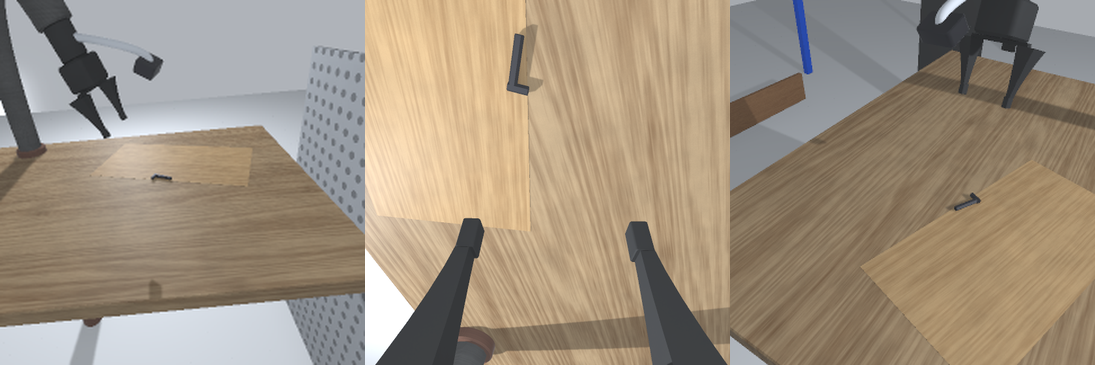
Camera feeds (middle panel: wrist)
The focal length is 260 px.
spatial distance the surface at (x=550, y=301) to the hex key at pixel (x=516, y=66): 34.4 centimetres
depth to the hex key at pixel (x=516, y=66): 24.0 centimetres
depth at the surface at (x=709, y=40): 21.6 centimetres
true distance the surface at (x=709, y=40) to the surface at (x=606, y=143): 12.1 centimetres
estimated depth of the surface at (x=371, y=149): 31.7 centimetres
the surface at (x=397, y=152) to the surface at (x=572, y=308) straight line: 34.0 centimetres
